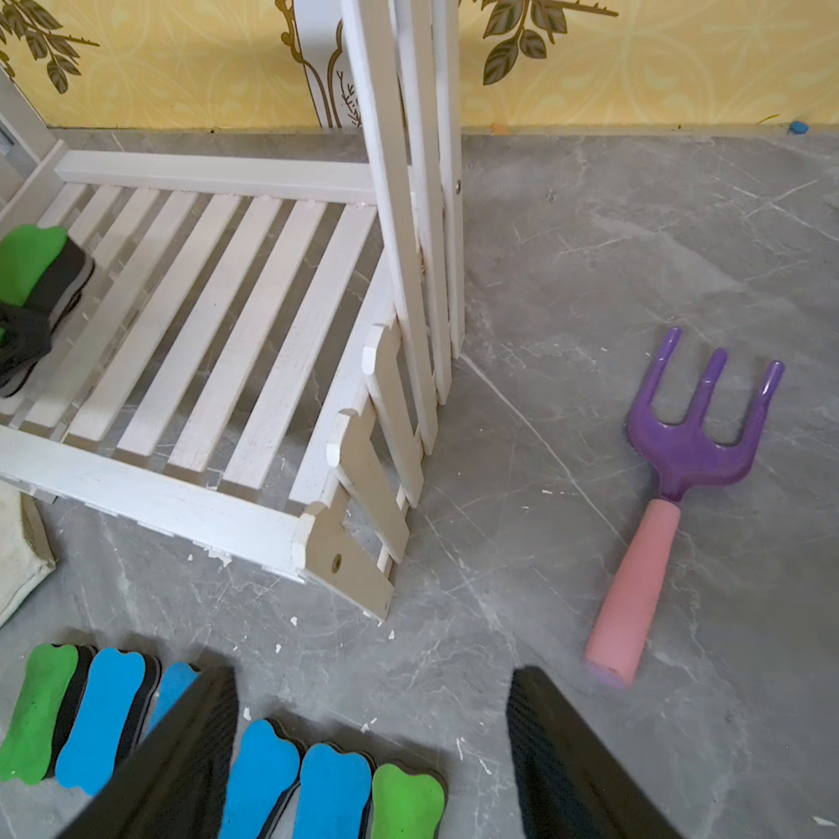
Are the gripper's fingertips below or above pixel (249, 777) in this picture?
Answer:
Above
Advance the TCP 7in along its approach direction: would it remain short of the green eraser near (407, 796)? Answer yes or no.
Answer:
No
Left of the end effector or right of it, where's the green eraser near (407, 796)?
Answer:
right
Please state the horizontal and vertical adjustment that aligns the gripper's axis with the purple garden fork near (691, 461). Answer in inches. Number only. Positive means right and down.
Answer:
(8.0, 2.6)
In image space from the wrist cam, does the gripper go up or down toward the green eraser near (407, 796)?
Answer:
down
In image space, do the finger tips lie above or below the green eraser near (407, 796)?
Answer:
Above
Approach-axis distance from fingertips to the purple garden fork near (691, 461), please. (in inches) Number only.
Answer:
7.6
